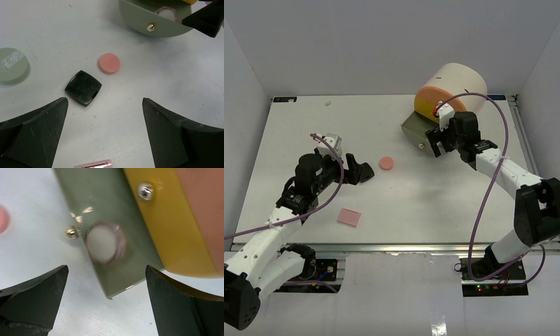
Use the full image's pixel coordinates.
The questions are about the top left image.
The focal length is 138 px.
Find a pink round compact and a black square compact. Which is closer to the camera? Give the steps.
Pink round compact: pixel (109, 63), depth ≈ 35.4 cm
Black square compact: pixel (83, 87), depth ≈ 31.1 cm
Depths: 31.1 < 35.4
Closer to the camera: black square compact
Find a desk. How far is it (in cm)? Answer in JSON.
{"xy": [52, 28], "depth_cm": 36.2}
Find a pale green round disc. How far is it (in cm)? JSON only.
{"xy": [12, 65], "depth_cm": 27.8}
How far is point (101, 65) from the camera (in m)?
0.347
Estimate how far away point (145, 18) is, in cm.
36.3
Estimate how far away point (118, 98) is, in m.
0.347
